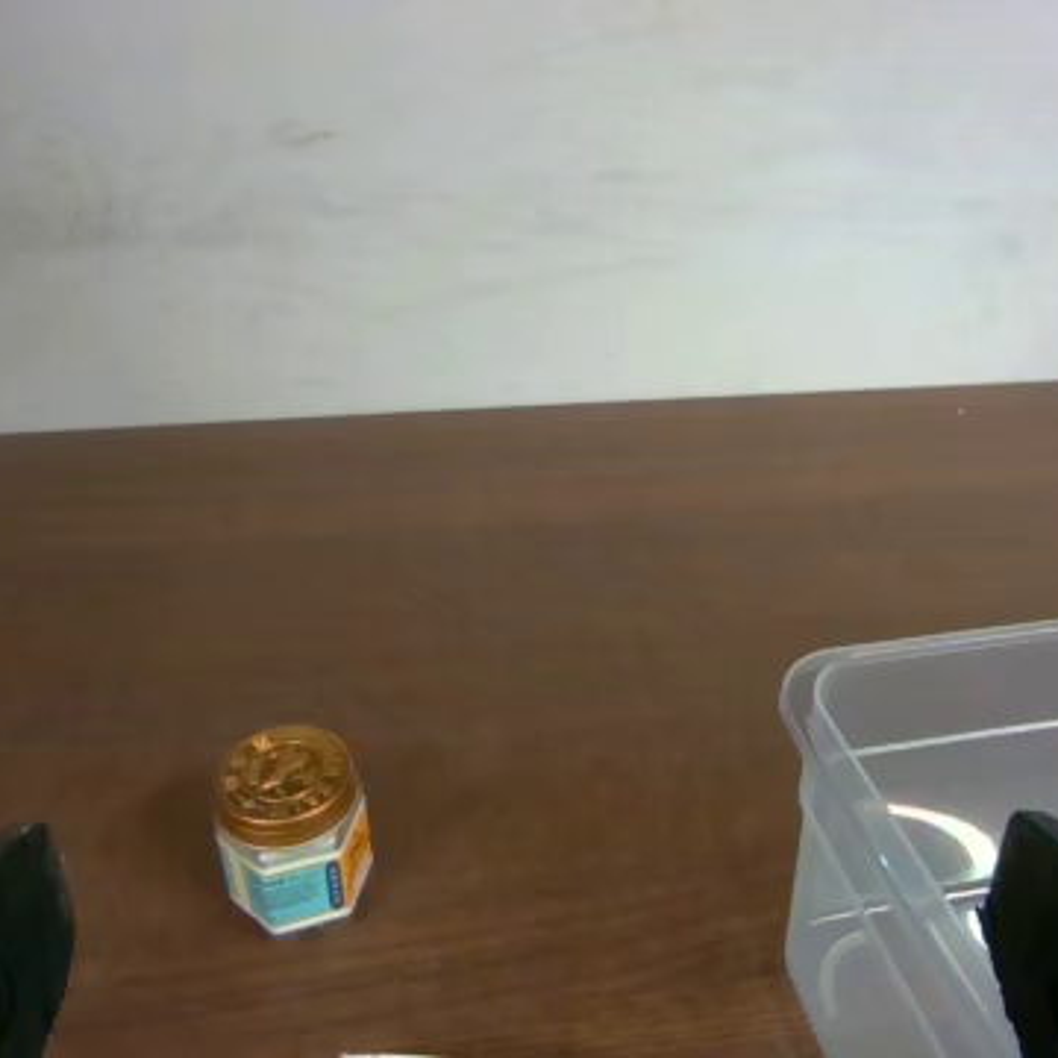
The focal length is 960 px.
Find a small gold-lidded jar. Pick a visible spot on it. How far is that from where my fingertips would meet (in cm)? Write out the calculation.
Where the fingertips would meet: pixel (530, 869), depth ≈ 9.5 cm
Small gold-lidded jar: pixel (289, 794), depth ≈ 26.7 cm
Forward = object depth - fingertip depth = 26.7 - 9.5 = 17.2 cm
Right of the fingertips ≈ -6.9 cm
Down from the fingertips ≈ 4.0 cm
Distance = sqrt(forward^2 + right^2 + down^2) = sqrt(17.2^2 + (-6.9)^2 + 4.0^2) = 19.0 cm
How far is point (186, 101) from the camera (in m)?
0.531
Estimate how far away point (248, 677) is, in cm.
39.4
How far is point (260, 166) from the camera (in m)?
0.552
